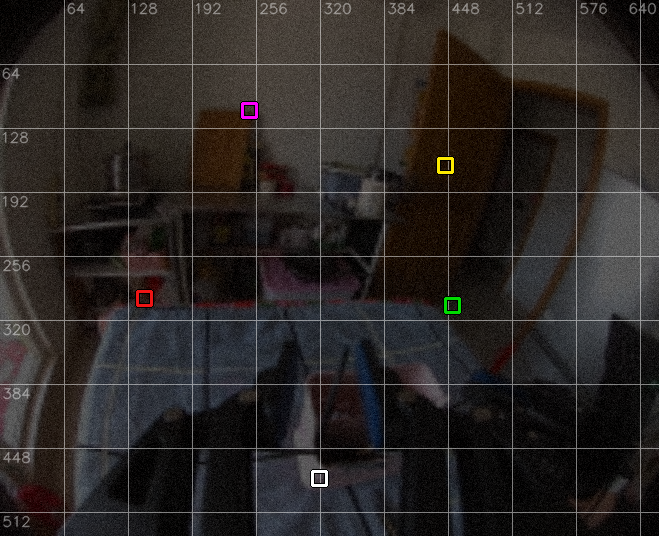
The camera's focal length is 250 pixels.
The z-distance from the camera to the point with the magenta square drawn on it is 43.8 in.
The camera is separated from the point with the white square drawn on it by 8.5 in.
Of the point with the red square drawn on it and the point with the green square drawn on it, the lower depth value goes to the point with the red square drawn on it.
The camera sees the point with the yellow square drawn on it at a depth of 50.4 in.
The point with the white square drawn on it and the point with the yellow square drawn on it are 62.3 in apart.
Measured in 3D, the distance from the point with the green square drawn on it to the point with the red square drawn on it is 94.5 in.
